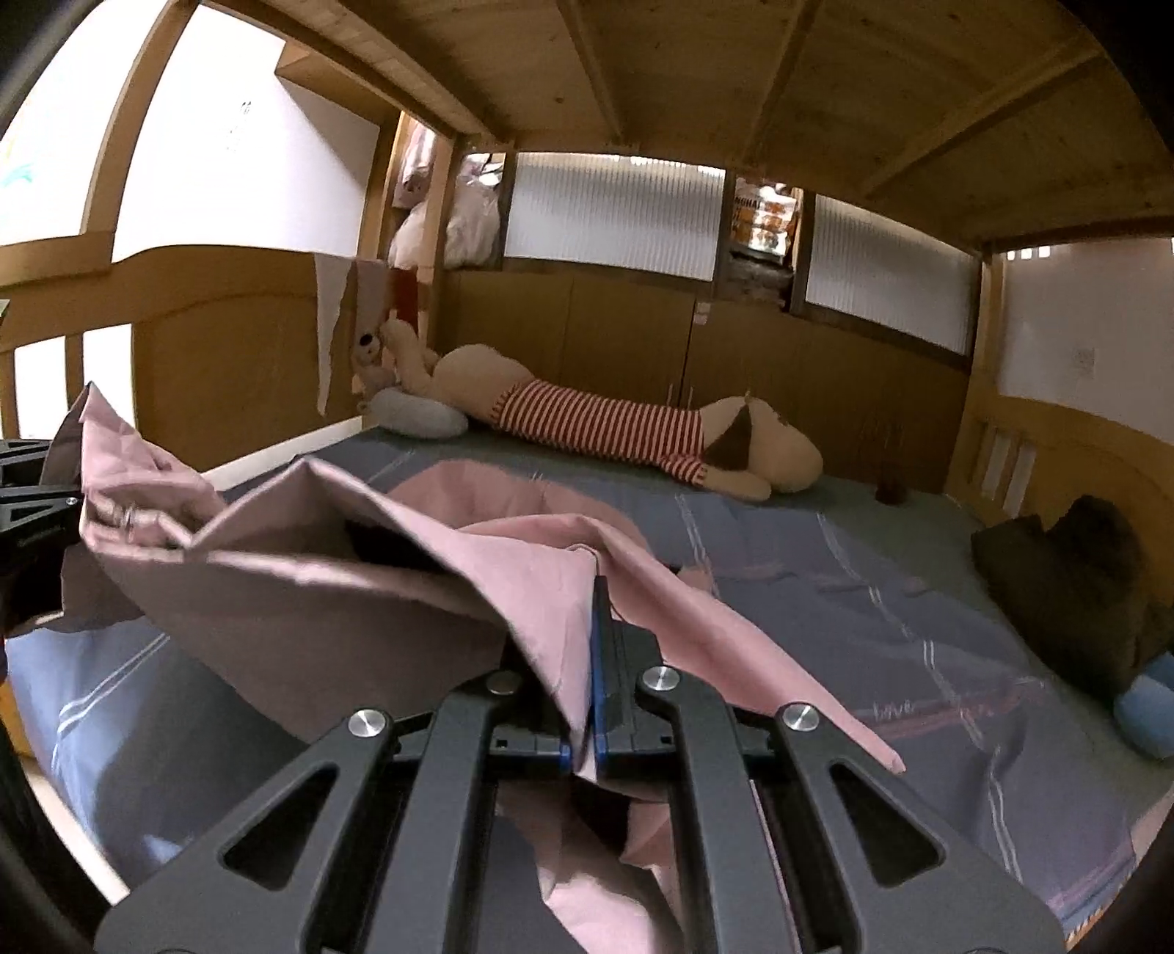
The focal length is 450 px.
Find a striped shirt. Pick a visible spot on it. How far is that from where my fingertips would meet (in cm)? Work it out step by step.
Where the fingertips would meet: at (585, 601), depth ≈ 12.9 cm
Striped shirt: at (552, 415), depth ≈ 112.9 cm
Forward = object depth - fingertip depth = 112.9 - 12.9 = 100.0 cm
Right of the fingertips ≈ -7.5 cm
Down from the fingertips ≈ -18.9 cm
Straight-line distance = √(forward² + right² + down²) = √(100.0² + (-7.5)² + (-18.9)²) = 102.0 cm
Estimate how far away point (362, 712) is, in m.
0.064
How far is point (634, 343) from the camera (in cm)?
134.9
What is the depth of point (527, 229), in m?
1.366
